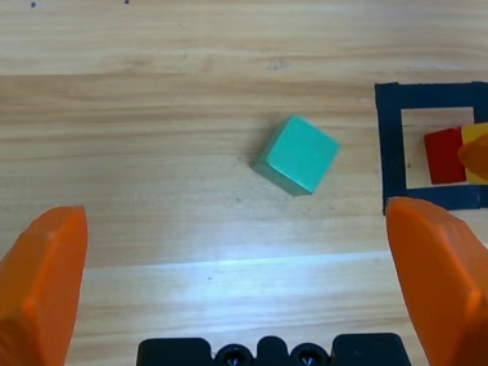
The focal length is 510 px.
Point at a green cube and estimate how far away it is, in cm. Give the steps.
Pixel: (298, 156)
Opposite edges: (270, 139), (324, 173)
Apparent span = sqrt((324 - 270)^2 + (173 - 139)^2) = 64 px
True span: about 4.3 cm
Distance = focal length * true span / apparent span = 510 * 4.3 / 64 = 34.3 cm
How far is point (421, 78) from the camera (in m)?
0.399
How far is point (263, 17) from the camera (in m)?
0.385
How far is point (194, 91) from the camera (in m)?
0.375
